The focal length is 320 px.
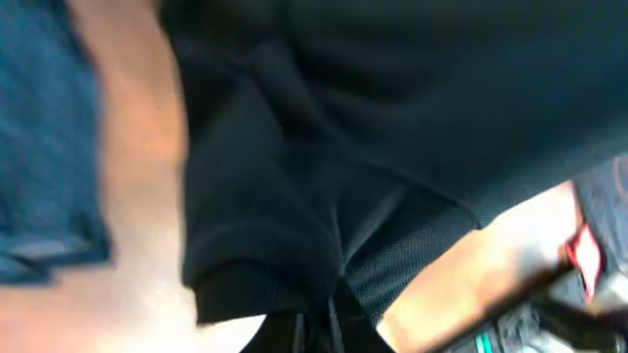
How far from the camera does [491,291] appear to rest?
52.1 centimetres

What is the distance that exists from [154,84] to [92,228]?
0.531ft

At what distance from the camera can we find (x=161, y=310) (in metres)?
0.354

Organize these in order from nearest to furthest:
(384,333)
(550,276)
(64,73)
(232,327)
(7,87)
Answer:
1. (7,87)
2. (64,73)
3. (232,327)
4. (384,333)
5. (550,276)

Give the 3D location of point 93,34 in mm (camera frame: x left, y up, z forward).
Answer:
(229, 146, 324)

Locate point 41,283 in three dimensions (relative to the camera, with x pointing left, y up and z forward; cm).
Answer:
(27.5, -10.7, 31.6)

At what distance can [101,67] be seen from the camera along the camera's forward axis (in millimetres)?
327

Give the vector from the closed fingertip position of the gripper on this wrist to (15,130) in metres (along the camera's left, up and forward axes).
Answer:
(0.245, 0.071, 0.162)

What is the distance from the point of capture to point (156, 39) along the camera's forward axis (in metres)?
0.343

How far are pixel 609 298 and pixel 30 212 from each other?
0.875 metres

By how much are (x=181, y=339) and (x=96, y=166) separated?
0.700ft

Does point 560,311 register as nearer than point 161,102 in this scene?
No

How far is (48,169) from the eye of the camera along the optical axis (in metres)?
0.277

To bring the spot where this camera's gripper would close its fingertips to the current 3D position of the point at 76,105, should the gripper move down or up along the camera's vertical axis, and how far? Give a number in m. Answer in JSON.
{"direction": "up", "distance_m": 0.100}

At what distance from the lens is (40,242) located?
0.274m

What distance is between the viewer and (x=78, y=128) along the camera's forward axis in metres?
0.294

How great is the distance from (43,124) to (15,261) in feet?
0.450

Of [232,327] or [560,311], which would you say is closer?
[232,327]

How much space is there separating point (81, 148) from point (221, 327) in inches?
9.71

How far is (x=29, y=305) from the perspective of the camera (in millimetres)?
313

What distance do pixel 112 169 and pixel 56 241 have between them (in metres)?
0.086

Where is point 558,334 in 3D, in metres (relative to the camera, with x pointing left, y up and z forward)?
(-0.379, -0.247, 0.493)

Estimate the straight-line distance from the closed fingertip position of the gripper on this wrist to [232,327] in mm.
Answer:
338

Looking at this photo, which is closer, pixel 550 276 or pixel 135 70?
pixel 135 70

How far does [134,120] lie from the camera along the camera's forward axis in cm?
33.9

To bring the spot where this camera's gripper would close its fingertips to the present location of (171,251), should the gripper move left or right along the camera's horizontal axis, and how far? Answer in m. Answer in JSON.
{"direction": "left", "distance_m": 0.162}

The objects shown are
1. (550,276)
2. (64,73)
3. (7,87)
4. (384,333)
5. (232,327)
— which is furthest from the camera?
(550,276)
